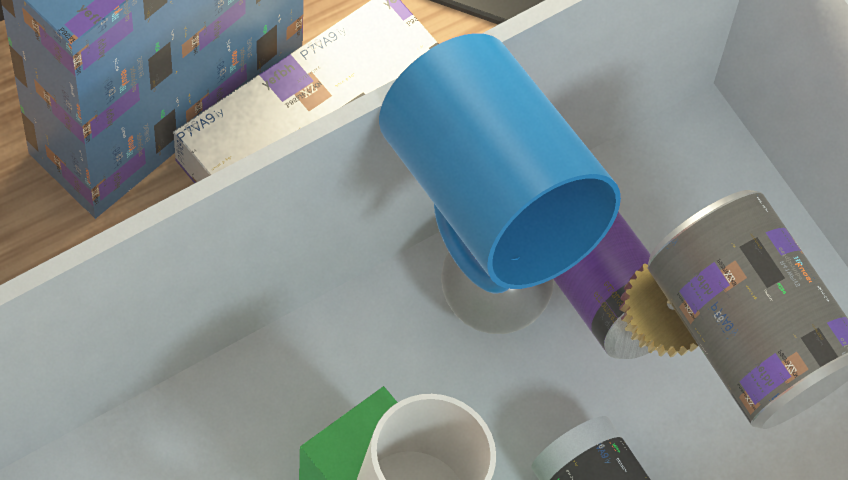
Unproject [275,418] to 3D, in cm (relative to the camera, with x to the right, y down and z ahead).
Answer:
(-8.7, 10.5, 163.8)

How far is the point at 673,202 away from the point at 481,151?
303 millimetres

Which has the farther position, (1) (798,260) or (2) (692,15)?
(2) (692,15)

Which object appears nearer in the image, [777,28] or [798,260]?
[798,260]

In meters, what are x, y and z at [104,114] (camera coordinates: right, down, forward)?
(-0.182, -0.071, 1.586)

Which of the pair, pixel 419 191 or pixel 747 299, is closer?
pixel 747 299

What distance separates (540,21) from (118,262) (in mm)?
263

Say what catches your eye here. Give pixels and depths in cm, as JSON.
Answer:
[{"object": "can", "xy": [754, 307], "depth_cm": 145.6}]

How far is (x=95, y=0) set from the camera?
1.499m

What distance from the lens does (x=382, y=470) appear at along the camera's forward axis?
5.056 ft

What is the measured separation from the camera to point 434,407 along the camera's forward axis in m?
1.488

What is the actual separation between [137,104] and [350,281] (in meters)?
0.172

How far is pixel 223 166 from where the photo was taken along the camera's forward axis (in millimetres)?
1662

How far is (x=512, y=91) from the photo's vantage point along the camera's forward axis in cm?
145.5

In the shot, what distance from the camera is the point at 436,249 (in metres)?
1.689

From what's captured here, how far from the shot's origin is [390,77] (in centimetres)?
169.2

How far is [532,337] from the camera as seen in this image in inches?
65.66

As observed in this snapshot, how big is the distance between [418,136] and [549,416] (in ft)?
0.841
